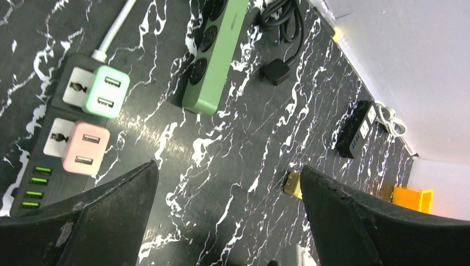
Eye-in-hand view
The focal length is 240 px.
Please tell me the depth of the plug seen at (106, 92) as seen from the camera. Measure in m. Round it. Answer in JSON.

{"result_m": 0.19}

